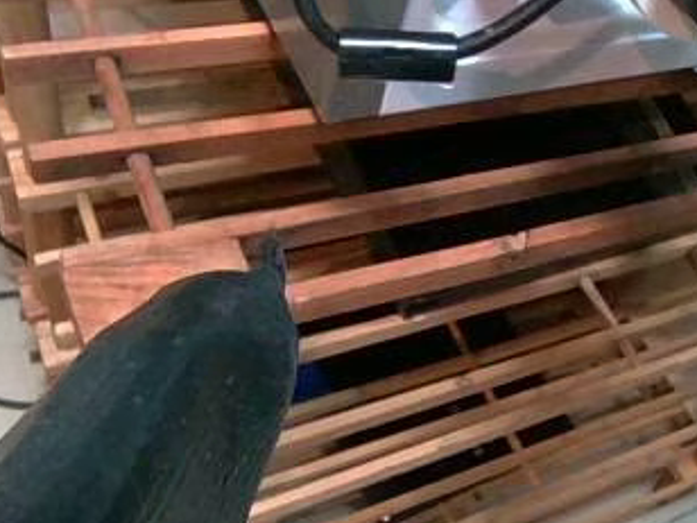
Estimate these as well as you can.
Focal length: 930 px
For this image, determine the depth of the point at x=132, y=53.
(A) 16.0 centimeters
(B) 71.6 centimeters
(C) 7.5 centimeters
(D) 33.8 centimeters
(D)
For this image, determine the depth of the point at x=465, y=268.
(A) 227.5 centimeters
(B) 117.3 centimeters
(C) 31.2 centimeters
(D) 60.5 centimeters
(C)
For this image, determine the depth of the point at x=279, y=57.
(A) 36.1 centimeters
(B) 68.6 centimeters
(A)
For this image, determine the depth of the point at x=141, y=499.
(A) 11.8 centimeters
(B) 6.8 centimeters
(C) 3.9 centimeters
(B)
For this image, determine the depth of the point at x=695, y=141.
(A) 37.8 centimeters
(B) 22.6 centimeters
(A)
